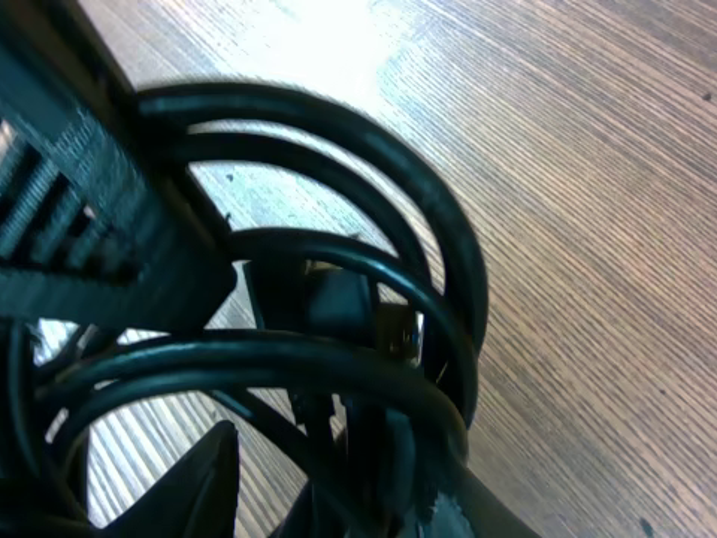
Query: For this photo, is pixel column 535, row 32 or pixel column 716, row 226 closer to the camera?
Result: Pixel column 716, row 226 is in front.
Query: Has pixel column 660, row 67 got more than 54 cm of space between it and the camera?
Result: no
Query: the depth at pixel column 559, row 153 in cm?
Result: I'd say 23.4 cm.
